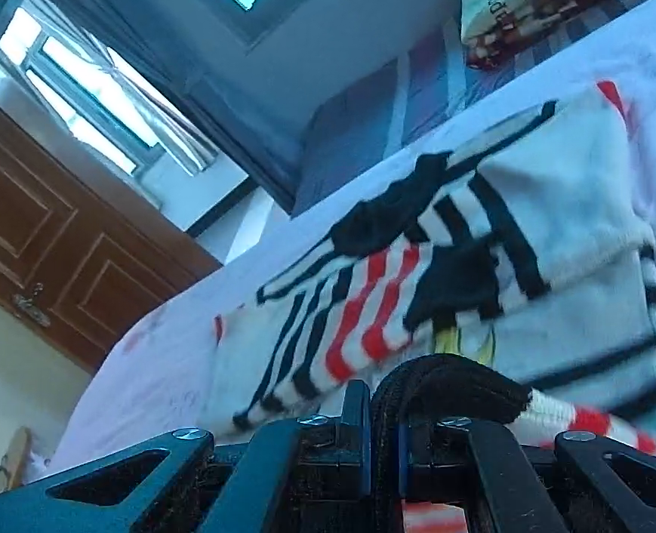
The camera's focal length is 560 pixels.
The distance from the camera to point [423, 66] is 5.5ft.
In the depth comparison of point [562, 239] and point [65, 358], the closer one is point [562, 239].
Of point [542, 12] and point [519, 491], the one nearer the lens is point [519, 491].
